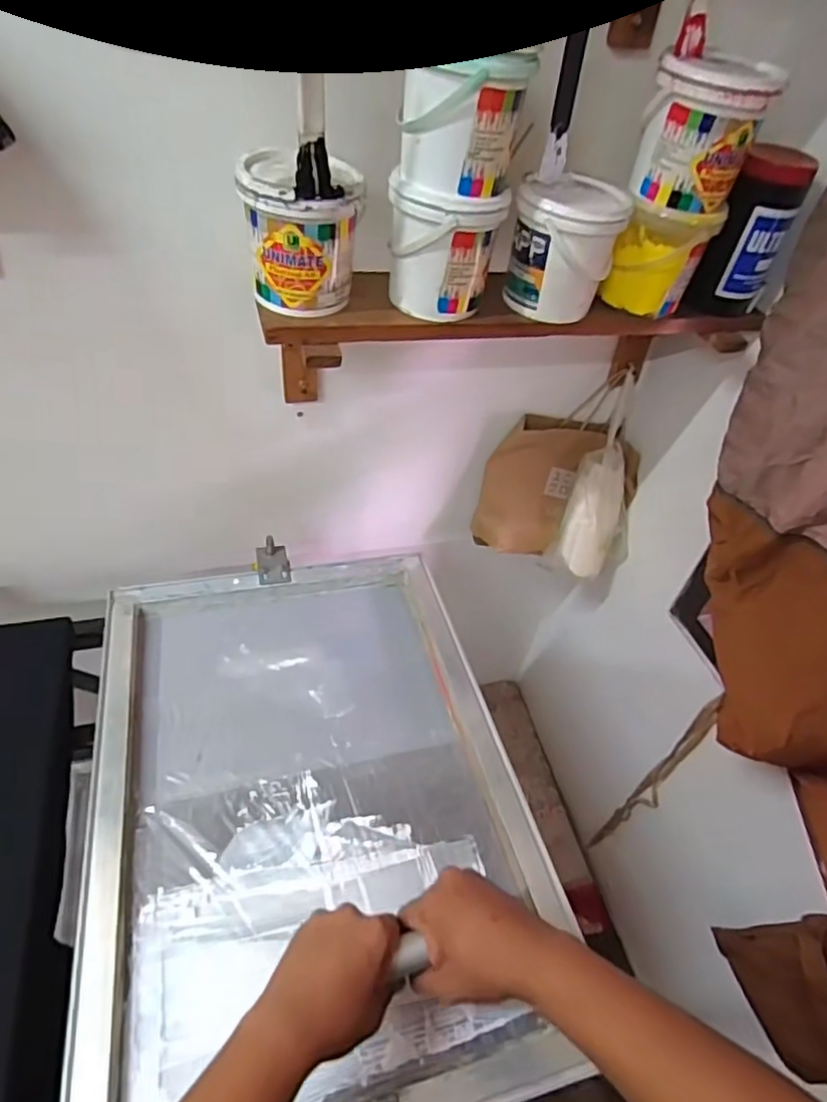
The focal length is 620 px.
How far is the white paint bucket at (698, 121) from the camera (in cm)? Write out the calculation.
Edge pixels: (727, 56), (683, 212)
True span ≈ 17.6 cm
Span in pixels = √((727 − 683)² + (212 − 56)²) = 162 px
Distance = focal length × true span ÷ span in pixels = 620 × 17.6 ÷ 162 = 67.4 cm
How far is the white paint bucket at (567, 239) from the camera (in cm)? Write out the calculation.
Edge pixels: (584, 176), (529, 319)
True span ≈ 17.8 cm
Span in pixels = √((584 − 529)² + (319 − 176)²) = 153 px
Distance = focal length × true span ÷ span in pixels = 620 × 17.8 ÷ 153 = 72.1 cm
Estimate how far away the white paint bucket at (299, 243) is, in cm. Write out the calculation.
Edge pixels: (296, 151), (296, 318)
True span ≈ 17.6 cm
Span in pixels = 318 − 151 = 167 px
Distance = focal length × true span ÷ span in pixels = 620 × 17.6 ÷ 167 = 65.3 cm
